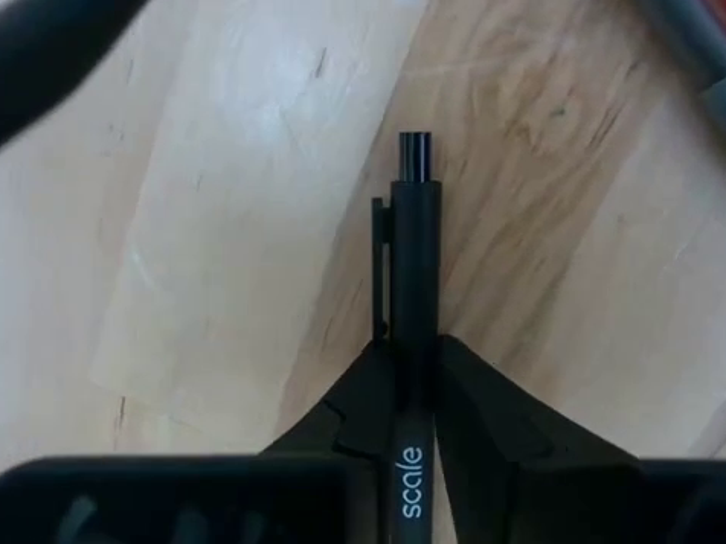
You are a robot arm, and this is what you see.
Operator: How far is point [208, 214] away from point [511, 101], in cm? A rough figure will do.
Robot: approx 6 cm
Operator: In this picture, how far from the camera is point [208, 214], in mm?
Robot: 94 mm or so.
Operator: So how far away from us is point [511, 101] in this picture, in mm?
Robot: Point [511, 101] sits about 83 mm away.
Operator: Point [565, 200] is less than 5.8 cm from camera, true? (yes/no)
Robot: No
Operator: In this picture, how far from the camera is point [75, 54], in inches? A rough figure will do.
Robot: Its depth is about 4 in.
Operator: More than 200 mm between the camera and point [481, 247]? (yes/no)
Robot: No
